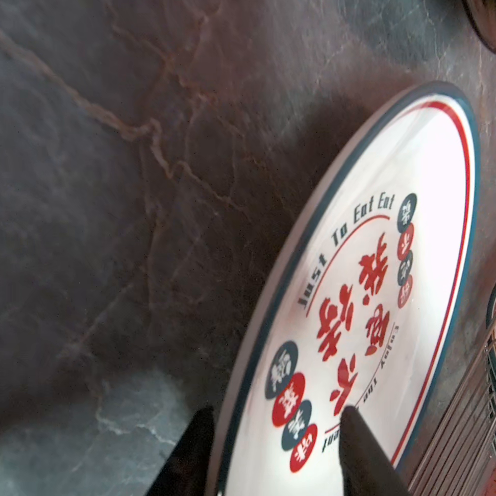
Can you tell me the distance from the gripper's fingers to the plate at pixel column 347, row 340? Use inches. 2.5
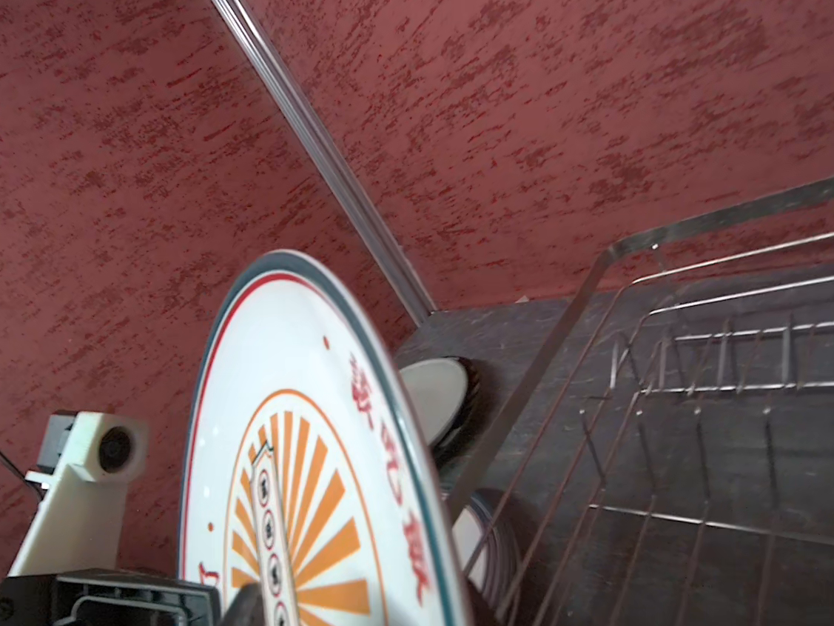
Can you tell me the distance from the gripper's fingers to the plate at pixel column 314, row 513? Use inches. 1.5
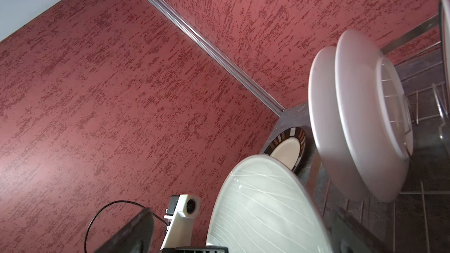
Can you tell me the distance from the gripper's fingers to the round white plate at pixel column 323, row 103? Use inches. 6.0
